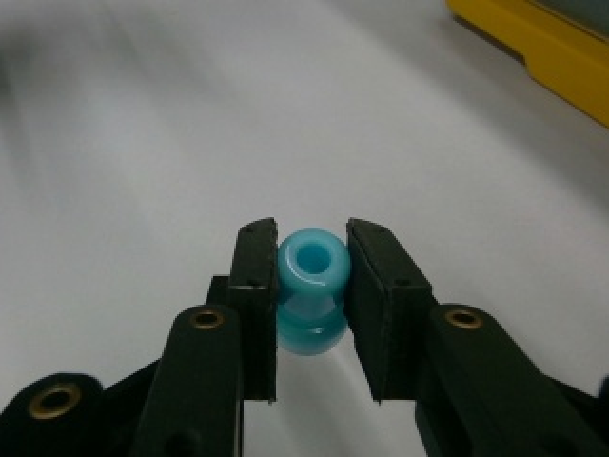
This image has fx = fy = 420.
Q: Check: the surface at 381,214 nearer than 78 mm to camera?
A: nope
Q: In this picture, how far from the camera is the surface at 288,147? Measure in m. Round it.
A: approximately 0.21 m
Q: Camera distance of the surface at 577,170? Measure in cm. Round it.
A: approximately 19 cm
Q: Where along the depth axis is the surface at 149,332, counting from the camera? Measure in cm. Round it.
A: approximately 15 cm
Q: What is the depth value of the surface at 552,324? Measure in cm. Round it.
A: approximately 15 cm
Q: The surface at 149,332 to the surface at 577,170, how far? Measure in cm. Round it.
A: approximately 20 cm
